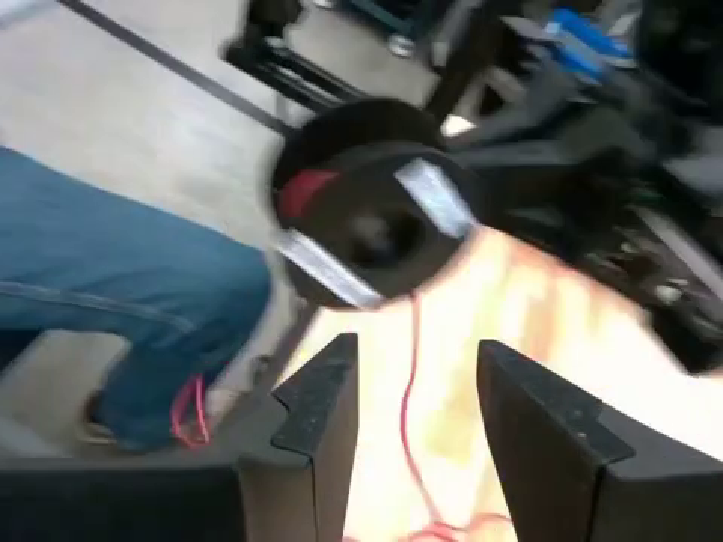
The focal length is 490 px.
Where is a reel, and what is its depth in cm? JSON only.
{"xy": [375, 200], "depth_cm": 14.8}
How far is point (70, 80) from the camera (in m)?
1.513
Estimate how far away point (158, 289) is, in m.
0.532
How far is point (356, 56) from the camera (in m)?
2.208
